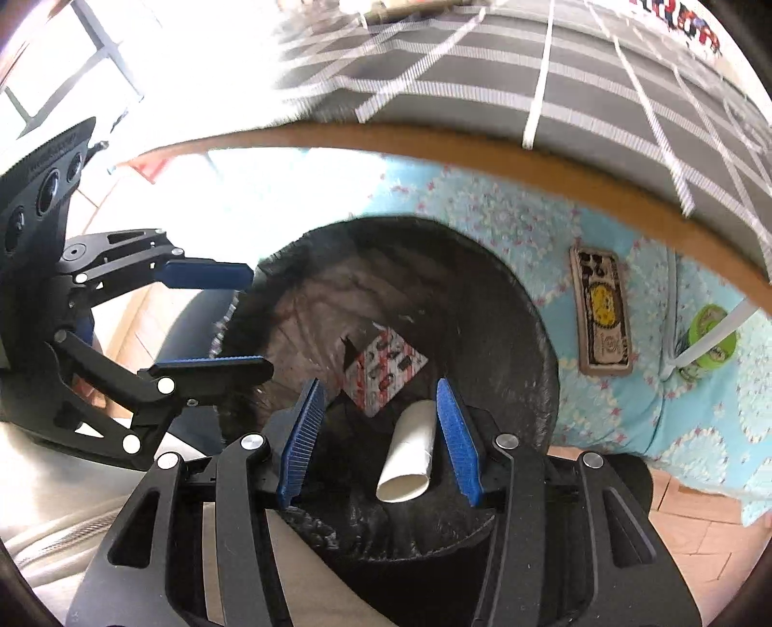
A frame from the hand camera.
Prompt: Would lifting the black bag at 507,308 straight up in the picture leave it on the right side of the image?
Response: yes

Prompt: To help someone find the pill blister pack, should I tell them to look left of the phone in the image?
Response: yes

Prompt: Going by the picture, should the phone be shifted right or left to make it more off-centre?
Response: right

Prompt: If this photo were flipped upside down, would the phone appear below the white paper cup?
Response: yes

